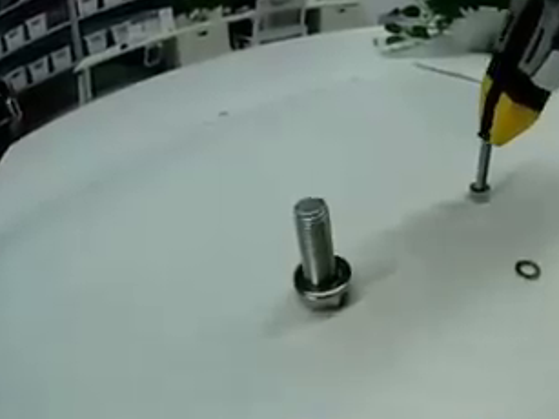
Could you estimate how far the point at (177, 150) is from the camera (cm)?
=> 50.8
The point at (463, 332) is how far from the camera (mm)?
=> 199
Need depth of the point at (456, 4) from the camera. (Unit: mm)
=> 781
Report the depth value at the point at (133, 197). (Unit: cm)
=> 42.0
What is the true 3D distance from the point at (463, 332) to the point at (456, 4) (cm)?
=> 87.6
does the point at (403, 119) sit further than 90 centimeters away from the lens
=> no
